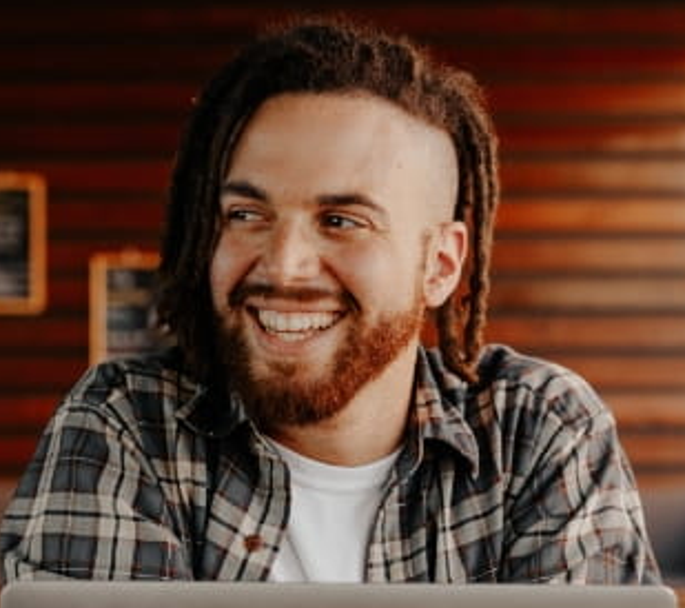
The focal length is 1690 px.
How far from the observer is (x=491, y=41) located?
299 inches

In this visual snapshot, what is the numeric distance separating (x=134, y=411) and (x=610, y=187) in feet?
19.7

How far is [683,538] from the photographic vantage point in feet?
23.1

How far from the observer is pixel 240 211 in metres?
1.72

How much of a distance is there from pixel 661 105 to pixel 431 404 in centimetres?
601

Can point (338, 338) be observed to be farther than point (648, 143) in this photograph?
No

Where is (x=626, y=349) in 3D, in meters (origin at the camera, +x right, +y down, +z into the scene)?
(1.27, 0.20, 7.53)

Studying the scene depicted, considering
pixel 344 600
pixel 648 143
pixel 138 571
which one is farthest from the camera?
pixel 648 143

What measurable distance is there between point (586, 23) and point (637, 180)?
2.44 feet

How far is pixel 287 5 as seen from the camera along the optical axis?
7.61 m

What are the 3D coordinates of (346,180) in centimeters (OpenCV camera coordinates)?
(0, -13, 173)

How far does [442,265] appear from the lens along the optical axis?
187 centimetres

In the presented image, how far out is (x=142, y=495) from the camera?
1718 millimetres

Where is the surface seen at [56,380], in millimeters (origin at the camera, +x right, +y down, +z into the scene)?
(-1282, 343, 7539)

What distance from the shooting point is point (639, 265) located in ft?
24.7

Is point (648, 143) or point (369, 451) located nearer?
point (369, 451)

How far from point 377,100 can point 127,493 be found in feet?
1.60

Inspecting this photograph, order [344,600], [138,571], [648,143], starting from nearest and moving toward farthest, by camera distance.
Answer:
[344,600]
[138,571]
[648,143]

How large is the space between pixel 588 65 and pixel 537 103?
0.94 feet

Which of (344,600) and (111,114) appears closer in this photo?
(344,600)

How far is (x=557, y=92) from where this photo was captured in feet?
24.9

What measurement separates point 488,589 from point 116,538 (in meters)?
0.72

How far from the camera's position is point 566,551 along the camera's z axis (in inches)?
66.2
